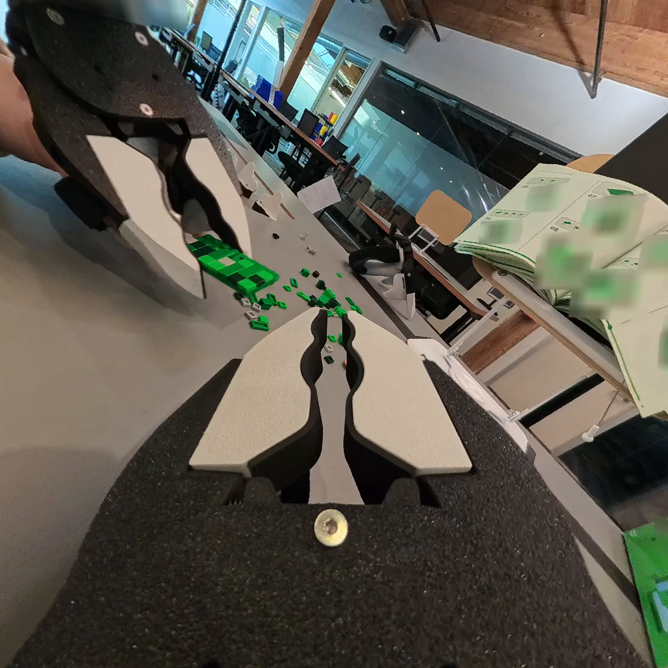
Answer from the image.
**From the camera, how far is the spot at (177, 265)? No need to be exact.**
6 in

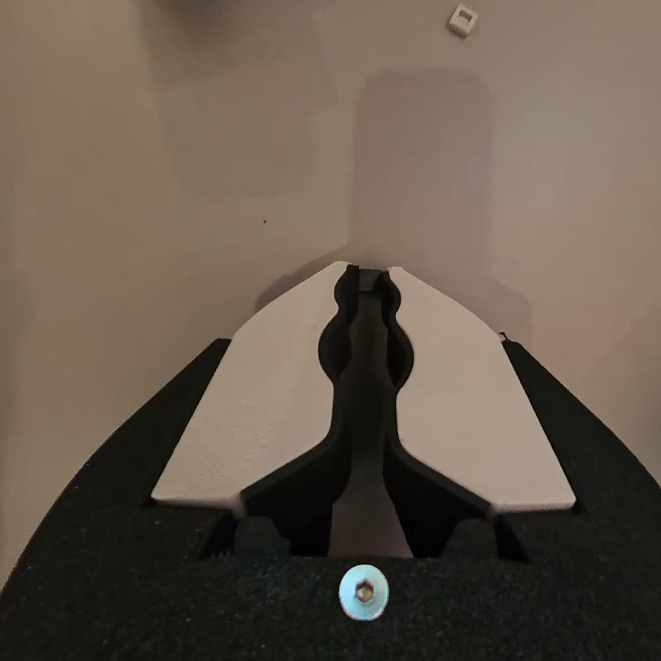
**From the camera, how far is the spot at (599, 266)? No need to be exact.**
6 in

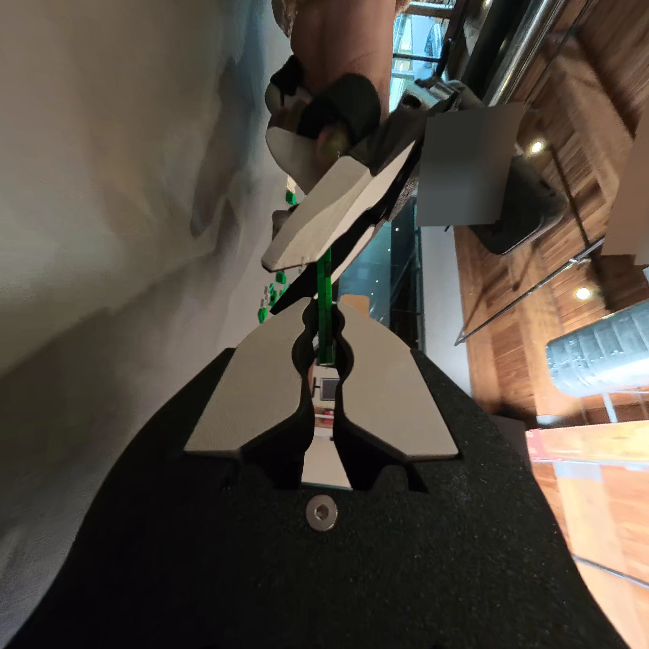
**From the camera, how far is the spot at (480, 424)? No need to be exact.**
3 in

